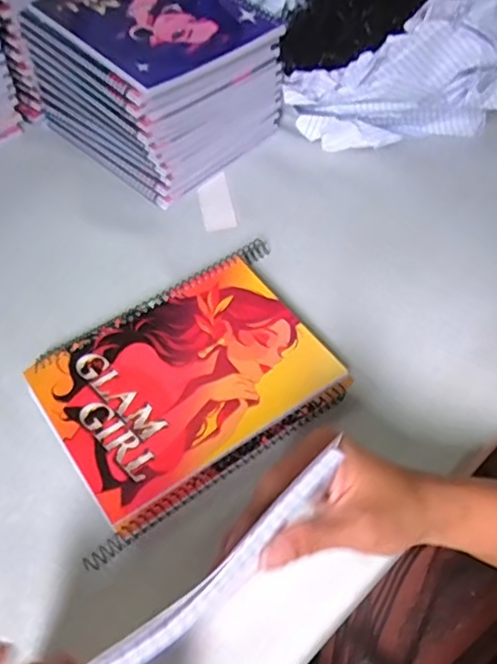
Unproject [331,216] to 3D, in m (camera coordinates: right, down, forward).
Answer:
(0.078, -0.106, 0.558)

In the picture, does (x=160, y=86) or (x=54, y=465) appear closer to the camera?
(x=54, y=465)

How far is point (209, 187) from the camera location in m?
0.59

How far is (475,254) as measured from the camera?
1.782ft

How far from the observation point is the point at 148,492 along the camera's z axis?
1.269 feet

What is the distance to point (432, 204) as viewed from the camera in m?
0.57

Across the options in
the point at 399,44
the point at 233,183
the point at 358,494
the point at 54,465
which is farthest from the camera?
the point at 233,183

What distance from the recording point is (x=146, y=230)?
56.0 cm

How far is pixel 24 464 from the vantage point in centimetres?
41.7

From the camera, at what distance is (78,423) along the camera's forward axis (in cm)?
41.9

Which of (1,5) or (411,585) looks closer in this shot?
(411,585)

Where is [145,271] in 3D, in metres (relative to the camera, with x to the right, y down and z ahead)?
(-0.092, -0.053, 0.535)

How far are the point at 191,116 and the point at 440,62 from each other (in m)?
0.23

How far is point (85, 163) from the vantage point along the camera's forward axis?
2.021 feet

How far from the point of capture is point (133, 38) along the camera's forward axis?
53.3 cm

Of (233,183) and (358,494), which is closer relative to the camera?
(358,494)

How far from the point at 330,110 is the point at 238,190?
0.12m

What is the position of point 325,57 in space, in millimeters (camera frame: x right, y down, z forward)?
(76, -269, 606)

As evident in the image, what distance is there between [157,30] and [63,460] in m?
0.38

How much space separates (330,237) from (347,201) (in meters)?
0.05

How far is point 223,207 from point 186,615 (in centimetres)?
41.7

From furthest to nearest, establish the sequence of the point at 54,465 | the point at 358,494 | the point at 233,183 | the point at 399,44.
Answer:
1. the point at 233,183
2. the point at 399,44
3. the point at 54,465
4. the point at 358,494

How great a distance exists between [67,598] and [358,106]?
0.49m
